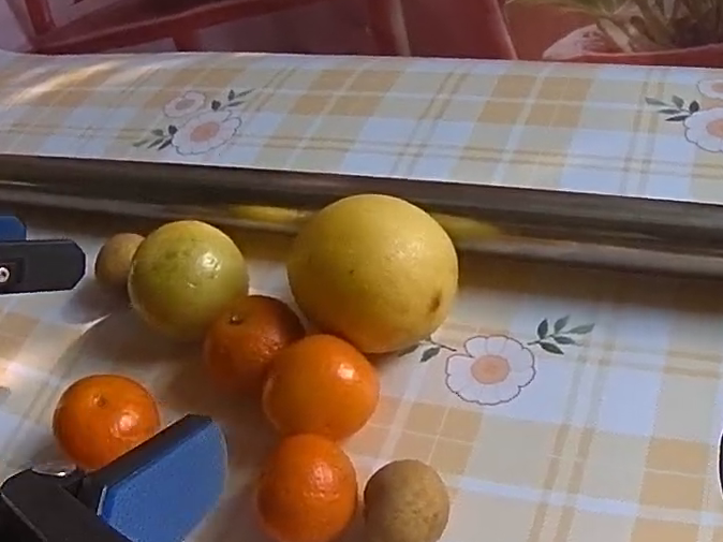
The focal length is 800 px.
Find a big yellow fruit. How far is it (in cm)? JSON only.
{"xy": [370, 268], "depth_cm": 25.8}
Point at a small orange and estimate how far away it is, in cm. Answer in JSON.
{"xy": [305, 496], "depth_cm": 21.9}
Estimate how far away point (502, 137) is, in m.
0.376
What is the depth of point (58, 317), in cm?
32.7
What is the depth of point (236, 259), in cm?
30.0
